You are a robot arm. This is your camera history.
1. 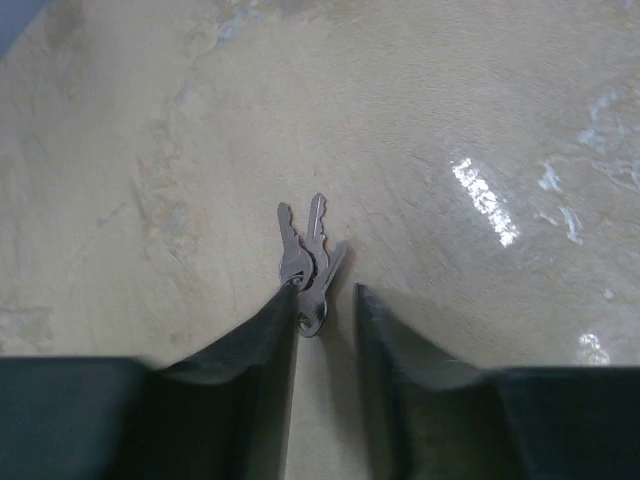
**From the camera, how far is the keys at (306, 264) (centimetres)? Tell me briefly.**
16.2 centimetres or so.

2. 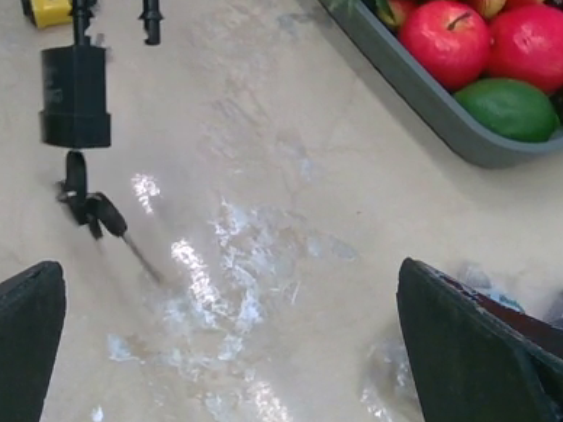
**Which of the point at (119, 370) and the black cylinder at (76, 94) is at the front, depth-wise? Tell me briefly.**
Closer: the black cylinder at (76, 94)

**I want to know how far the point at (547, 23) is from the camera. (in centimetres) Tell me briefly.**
48.7 centimetres or so.

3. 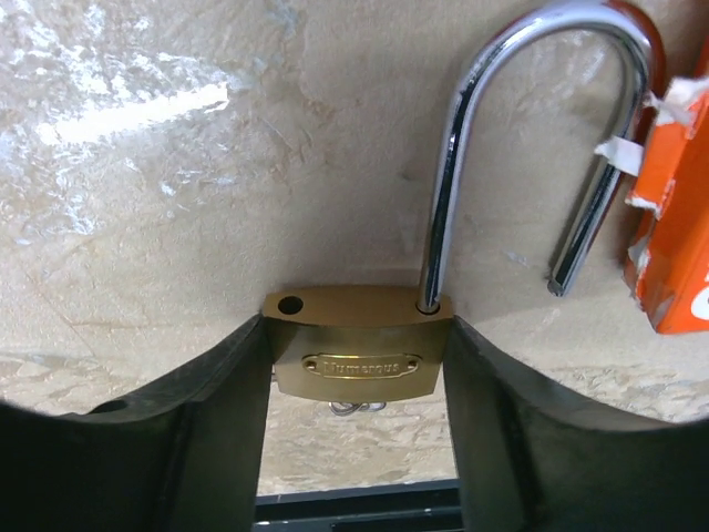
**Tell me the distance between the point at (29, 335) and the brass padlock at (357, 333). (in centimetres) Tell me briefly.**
Just about 12.2 centimetres.

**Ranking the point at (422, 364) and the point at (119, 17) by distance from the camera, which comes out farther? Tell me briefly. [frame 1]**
My answer is the point at (119, 17).

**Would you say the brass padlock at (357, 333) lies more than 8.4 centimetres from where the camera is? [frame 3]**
yes

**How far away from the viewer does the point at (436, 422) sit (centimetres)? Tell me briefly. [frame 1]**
4.8 centimetres or so.

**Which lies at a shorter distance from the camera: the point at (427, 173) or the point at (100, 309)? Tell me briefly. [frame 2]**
The point at (100, 309) is in front.

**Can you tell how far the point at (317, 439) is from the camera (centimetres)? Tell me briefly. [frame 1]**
About 15.3 centimetres from the camera.

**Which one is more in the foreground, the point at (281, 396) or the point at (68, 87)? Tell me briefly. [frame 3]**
The point at (68, 87) is nearer.

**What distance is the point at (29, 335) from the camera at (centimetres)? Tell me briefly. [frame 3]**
15.6 centimetres or so.

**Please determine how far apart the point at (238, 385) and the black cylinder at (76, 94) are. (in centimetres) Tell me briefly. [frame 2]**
Just about 25.2 centimetres.

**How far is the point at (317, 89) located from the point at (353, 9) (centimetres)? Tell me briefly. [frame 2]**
7.6 centimetres

